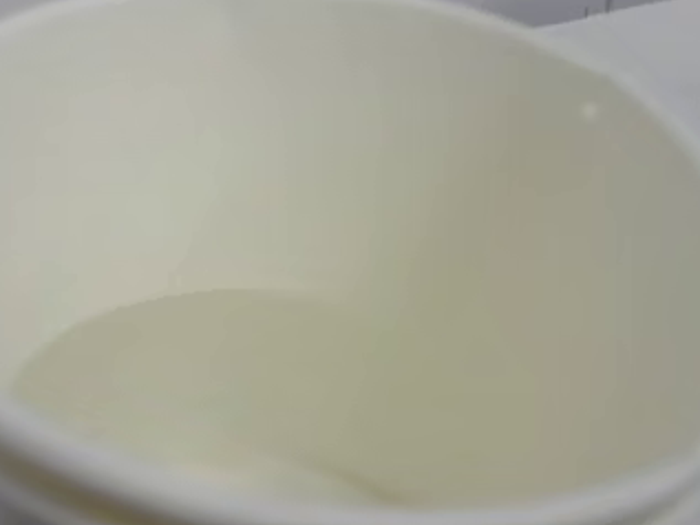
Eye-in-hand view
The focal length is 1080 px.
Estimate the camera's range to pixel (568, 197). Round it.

11 cm.

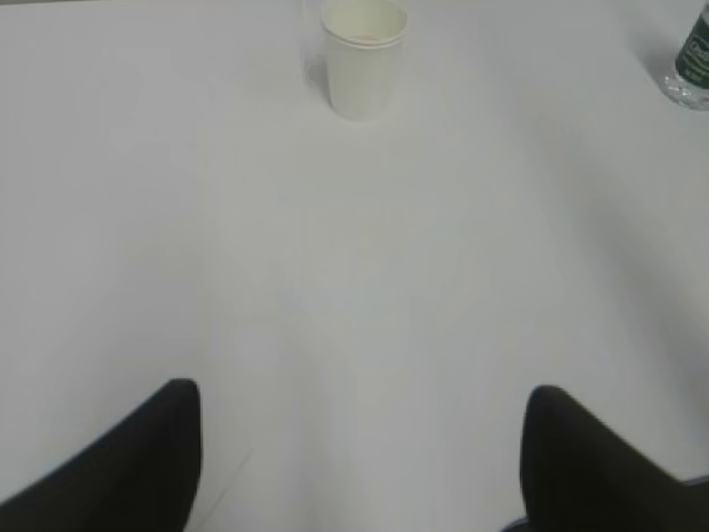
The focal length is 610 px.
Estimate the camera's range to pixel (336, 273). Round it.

43 cm.

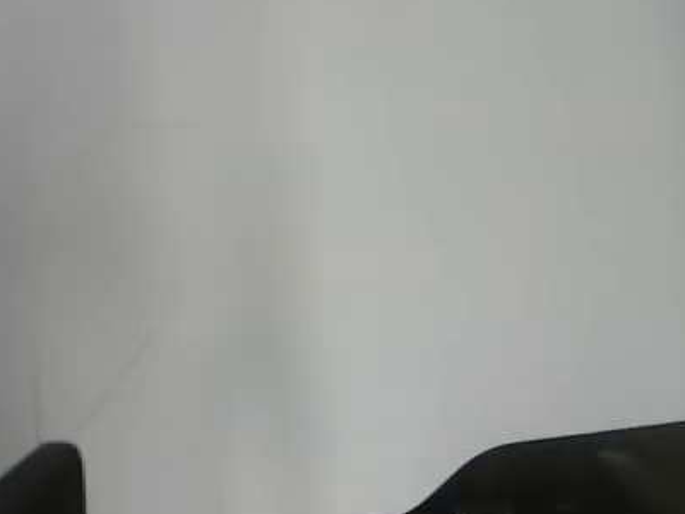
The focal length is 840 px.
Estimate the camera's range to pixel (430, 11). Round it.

39 cm.

